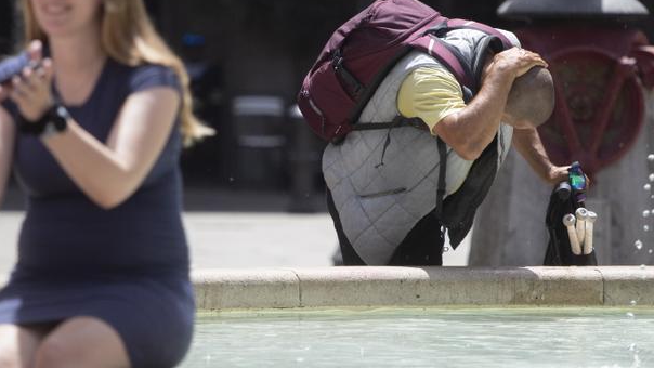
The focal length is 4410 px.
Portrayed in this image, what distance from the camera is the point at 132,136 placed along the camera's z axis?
8.32 m

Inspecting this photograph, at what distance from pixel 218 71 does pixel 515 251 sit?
84.0 feet

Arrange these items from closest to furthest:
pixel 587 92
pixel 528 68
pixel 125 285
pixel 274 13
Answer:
pixel 125 285 → pixel 528 68 → pixel 587 92 → pixel 274 13

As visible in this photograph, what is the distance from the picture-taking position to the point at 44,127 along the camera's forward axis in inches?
307

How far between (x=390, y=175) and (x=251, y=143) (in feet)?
90.9

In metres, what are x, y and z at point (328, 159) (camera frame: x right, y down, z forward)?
(0.01, -0.08, 14.35)

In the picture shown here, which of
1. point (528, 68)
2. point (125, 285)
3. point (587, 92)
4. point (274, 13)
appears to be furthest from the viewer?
point (274, 13)

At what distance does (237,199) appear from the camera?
3909 centimetres

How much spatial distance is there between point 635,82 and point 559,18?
1.50 feet

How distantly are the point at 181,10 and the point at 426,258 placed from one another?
31.1 m

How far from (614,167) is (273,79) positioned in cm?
2493

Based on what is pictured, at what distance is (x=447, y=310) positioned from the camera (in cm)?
1400

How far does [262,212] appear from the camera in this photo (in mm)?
35500

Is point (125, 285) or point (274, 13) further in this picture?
point (274, 13)

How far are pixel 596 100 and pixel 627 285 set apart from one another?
4.58 meters

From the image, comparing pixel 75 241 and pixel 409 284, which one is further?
pixel 409 284

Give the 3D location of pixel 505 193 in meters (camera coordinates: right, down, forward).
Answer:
(0.73, 0.04, 18.17)

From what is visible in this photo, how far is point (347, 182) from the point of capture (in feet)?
46.5

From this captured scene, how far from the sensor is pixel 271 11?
42858 mm

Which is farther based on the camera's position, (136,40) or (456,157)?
(456,157)

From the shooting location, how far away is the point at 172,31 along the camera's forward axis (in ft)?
152

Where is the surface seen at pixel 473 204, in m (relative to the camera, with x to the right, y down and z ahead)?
(0.47, 0.06, 14.14)

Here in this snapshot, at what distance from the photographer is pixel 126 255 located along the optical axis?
27.8 feet
